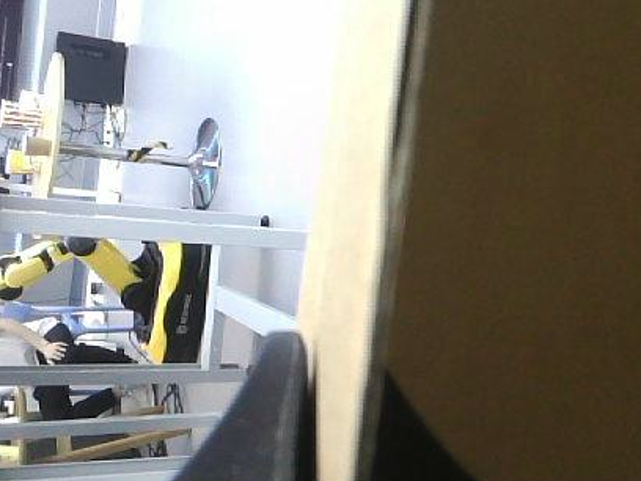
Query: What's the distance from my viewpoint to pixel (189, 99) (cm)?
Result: 405.5 centimeters
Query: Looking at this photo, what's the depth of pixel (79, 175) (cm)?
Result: 537.7 centimeters
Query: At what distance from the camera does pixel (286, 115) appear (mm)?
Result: 3005 millimeters
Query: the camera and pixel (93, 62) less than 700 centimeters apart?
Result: Yep
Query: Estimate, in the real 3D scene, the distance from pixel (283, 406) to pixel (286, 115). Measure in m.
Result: 2.958 meters
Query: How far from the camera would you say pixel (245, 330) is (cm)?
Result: 339.9 centimeters
